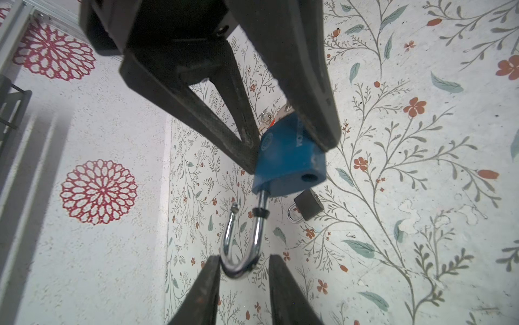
Input: From the camera's view, which side of the gripper is the black padlock @ (307, 201) on, left or right?
Output: Right.
Input: First claim: the blue padlock @ (290, 167) is not nearer the camera than the black padlock @ (307, 201). Second claim: the black padlock @ (307, 201) is not nearer the camera than the blue padlock @ (290, 167). Which is accurate, the second claim or the first claim?
Output: The second claim.
